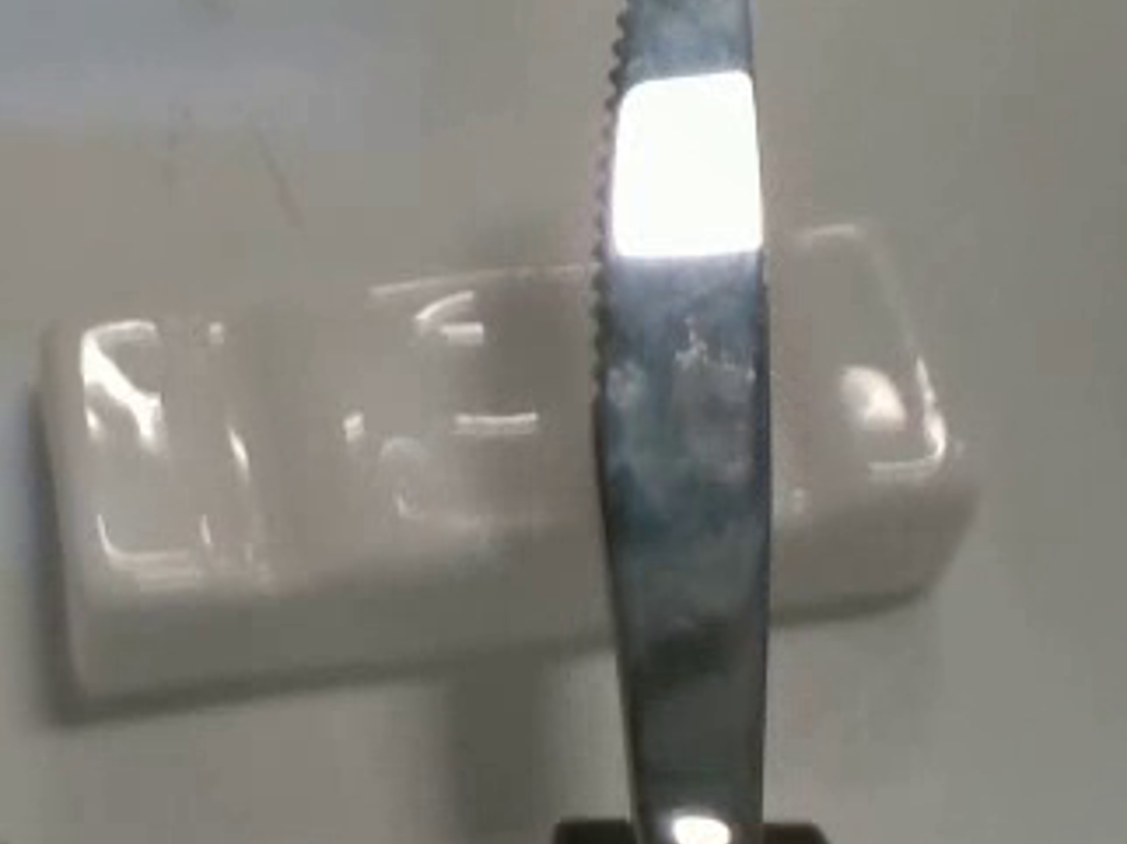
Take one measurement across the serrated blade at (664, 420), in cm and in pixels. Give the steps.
True size ≈ 1.4 cm
Edges: (596, 420), (768, 420)
Size in the image = 768 - 596 = 172 px
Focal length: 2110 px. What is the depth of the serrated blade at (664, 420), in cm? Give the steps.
Distance from the camera = focal length * true size / size in the image = 2110 * 1.4 / 172 = 17.2 cm
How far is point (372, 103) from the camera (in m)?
0.262
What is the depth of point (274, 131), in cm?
25.9
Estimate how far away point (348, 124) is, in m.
0.260
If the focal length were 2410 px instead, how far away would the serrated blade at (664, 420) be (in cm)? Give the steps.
Distance from the camera = focal length * true size / size in the image = 2410 * 1.4 / 172 = 19.6 cm
